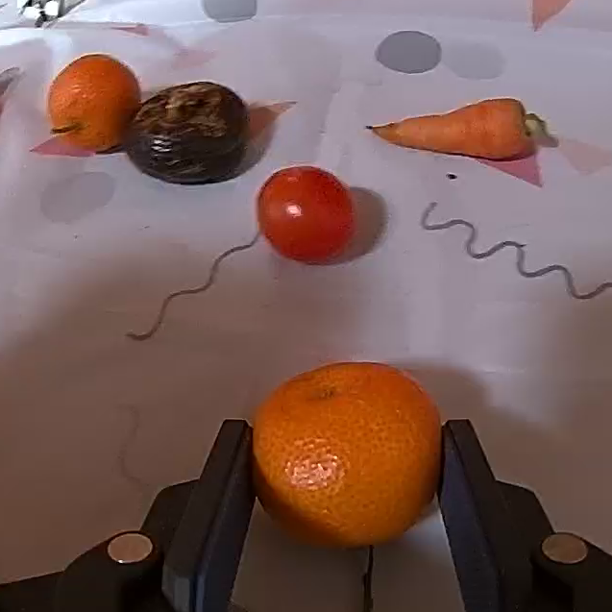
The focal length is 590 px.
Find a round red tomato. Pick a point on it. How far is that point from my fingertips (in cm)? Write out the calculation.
Where the fingertips would meet: pixel (347, 441), depth ≈ 12.9 cm
Round red tomato: pixel (301, 208), depth ≈ 16.5 cm
Ahead = object depth − fingertip depth = 16.5 − 12.9 = 3.6 cm
Right of the fingertips ≈ -1.3 cm
Down from the fingertips ≈ -5.6 cm
Total distance = √(ahead² + right² + down²) = √(3.6² + (-1.3)² + (-5.6)²) = 6.8 cm
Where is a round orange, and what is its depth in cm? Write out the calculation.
Location: (349, 437)
Edge pixels: (253, 454), (440, 454)
Span in pixels = 440 − 253 = 187 px
True span ≈ 3.5 cm
Depth = focal length × true span / span in pixels = 590 × 3.5 / 187 = 11.0 cm
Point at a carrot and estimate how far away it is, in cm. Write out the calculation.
Location: (493, 129)
Edge pixels: (395, 144), (543, 122)
Span in pixels = √((543 − 395)² + (144 − 122)²) = 150 px
True span ≈ 5.4 cm
Depth = focal length × true span / span in pixels = 590 × 5.4 / 150 = 21.2 cm
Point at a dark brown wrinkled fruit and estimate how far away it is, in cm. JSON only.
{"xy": [189, 134], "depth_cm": 19.4}
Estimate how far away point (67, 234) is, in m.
0.19
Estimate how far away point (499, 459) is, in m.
0.13
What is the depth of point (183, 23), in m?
0.29
